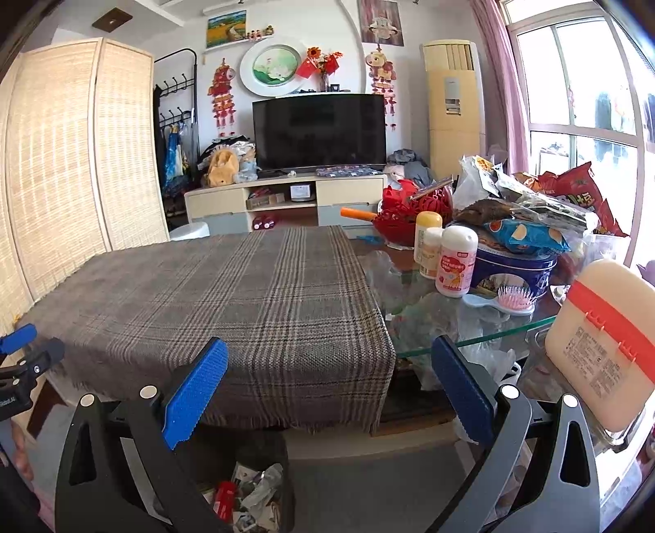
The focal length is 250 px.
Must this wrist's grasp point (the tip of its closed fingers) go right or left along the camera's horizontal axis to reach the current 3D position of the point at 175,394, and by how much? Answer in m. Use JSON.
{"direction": "left", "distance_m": 0.052}

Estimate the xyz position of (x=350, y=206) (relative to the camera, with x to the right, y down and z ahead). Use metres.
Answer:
(0.161, -0.440, 1.702)

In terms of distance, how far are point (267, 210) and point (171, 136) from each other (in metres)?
1.235

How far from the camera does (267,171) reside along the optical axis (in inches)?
75.30

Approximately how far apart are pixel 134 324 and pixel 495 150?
2.267m

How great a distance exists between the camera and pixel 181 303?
0.387 metres

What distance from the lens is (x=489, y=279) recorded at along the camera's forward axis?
35.5cm

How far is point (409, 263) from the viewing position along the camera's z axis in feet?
1.624

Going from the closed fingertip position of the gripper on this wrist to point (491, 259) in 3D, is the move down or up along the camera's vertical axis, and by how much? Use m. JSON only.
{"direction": "up", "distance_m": 0.053}

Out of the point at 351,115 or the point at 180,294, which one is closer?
the point at 180,294

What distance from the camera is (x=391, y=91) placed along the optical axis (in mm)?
1789

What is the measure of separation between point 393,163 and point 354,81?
2.821 feet

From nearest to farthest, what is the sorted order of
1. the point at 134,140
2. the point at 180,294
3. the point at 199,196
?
the point at 180,294 → the point at 134,140 → the point at 199,196

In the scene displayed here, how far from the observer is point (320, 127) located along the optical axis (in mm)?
1811

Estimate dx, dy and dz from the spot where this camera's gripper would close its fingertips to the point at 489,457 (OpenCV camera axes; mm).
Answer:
(38, 9, -91)

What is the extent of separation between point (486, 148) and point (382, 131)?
0.864m

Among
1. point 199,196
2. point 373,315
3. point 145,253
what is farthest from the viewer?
point 199,196

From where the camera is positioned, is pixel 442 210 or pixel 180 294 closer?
pixel 180 294

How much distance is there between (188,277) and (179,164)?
199.4cm

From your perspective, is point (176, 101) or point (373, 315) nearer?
point (373, 315)

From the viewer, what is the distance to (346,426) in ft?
1.064

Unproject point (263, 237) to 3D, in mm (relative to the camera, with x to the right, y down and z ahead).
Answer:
(-178, -92, 692)

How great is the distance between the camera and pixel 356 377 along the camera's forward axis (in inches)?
10.95

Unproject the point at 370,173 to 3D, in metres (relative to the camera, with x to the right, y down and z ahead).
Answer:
(0.296, -0.657, 1.615)

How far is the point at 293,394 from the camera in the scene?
0.287 metres

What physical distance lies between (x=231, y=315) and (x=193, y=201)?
5.389ft

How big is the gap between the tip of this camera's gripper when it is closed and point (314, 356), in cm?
15.8
